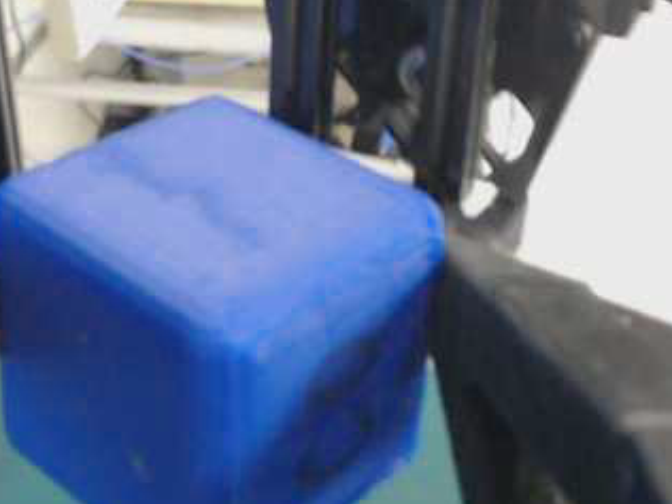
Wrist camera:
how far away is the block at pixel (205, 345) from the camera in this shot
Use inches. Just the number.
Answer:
5.1
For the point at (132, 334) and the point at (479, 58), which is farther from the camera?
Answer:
point at (479, 58)
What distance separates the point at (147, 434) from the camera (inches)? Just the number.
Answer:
5.6
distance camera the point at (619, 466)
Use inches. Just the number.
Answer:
3.9
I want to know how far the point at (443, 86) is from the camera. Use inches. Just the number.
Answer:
11.1
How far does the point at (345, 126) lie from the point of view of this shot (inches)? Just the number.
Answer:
12.0
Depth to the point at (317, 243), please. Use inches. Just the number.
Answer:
5.6
